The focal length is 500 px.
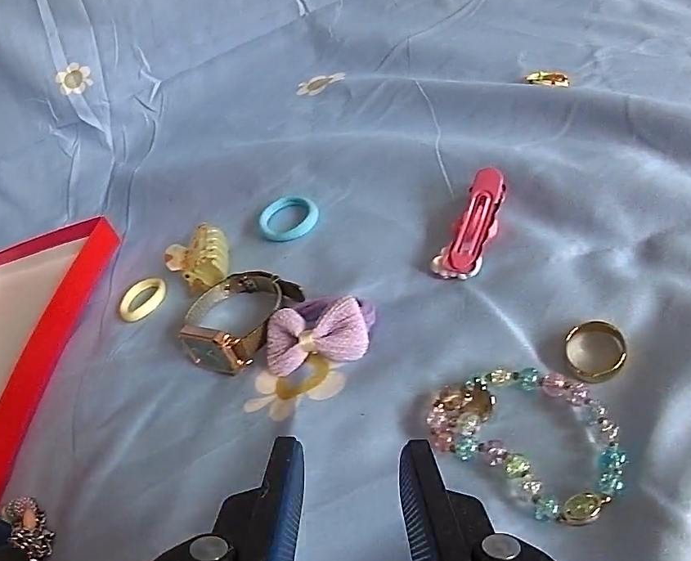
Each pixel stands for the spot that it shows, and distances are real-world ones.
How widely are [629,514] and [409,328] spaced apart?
11.6cm

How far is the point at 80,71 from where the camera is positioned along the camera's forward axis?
1.698 feet

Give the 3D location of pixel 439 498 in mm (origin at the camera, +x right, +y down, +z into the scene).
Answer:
(18, 42, 90)

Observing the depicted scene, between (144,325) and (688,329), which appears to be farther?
(144,325)

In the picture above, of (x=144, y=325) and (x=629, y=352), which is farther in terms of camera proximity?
(x=144, y=325)

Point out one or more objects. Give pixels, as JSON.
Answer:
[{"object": "bracelet", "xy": [528, 456]}]

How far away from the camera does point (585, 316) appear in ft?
0.568

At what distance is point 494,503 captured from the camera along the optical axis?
13.6cm

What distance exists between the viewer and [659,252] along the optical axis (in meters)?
0.179

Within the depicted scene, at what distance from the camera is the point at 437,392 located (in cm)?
17.6

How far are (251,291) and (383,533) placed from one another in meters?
0.162

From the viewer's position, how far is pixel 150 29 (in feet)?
1.678

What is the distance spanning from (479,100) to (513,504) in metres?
0.245

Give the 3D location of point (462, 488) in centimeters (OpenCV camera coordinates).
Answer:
(3.7, 6.4, 14.4)

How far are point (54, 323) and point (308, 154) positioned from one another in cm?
20.8

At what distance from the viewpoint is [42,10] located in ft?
1.624

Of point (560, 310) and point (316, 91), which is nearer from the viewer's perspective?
point (560, 310)

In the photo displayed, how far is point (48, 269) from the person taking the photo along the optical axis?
40.4cm
